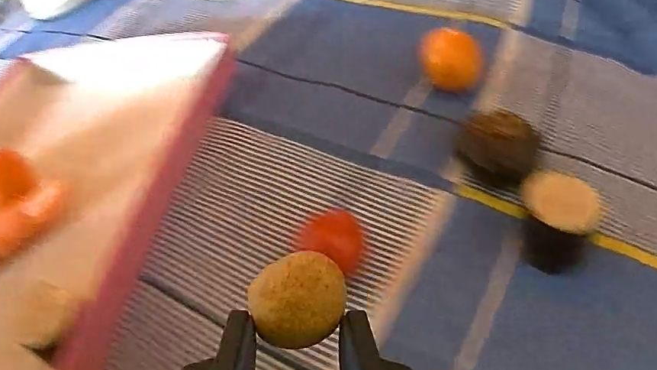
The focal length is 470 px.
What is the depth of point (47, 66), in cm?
32.8
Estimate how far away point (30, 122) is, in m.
0.31
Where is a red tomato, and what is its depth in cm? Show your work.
Position in the image: (333, 232)
Edges: (306, 222), (363, 252)
Apparent size = √((363 − 306)² + (252 − 222)²) = 64 px
Actual size ≈ 2.6 cm
Depth = focal length × actual size / apparent size = 470 × 2.6 / 64 = 19.1 cm
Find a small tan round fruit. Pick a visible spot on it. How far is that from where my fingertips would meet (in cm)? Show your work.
Where the fingertips would meet: at (299, 328), depth ≈ 12.9 cm
Small tan round fruit: at (295, 301), depth ≈ 11.5 cm
Forward = object depth − fingertip depth = 11.5 − 12.9 = -1.4 cm
Right of the fingertips ≈ -0.1 cm
Down from the fingertips ≈ -1.1 cm
Distance = √(forward² + right² + down²) = √((-1.4)² + (-0.1)² + (-1.1)²) = 1.8 cm
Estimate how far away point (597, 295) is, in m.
0.17
